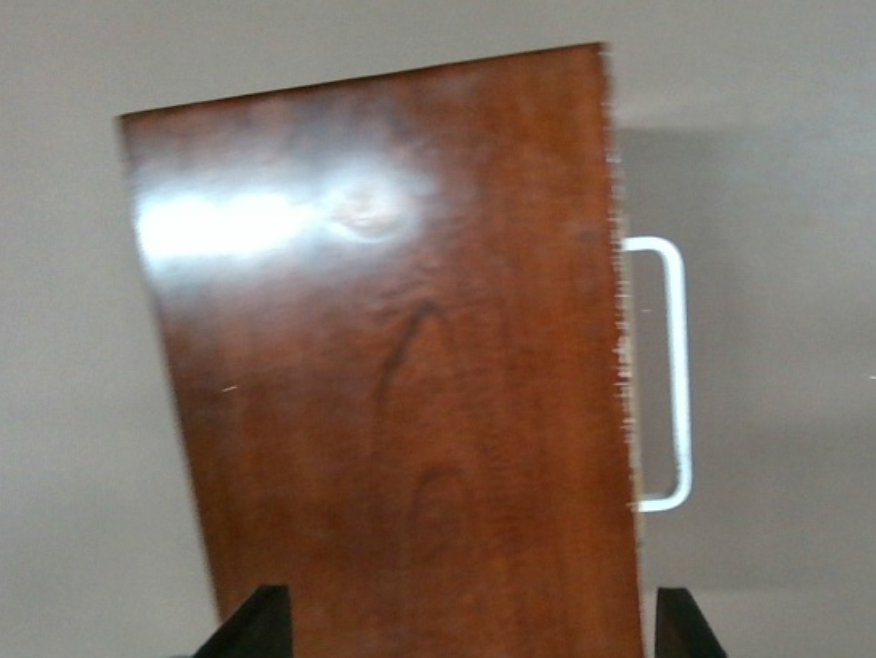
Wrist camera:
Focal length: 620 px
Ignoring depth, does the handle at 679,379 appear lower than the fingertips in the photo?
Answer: No.
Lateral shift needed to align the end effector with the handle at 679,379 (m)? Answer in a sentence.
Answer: Lining my fingers up with the handle at 679,379 takes a sideways move of 0.151 meters right.
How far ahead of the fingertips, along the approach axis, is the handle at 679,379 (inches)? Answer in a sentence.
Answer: The forward distance from the fingertips along the gripper's axis to the handle at 679,379 is 14.4 inches.
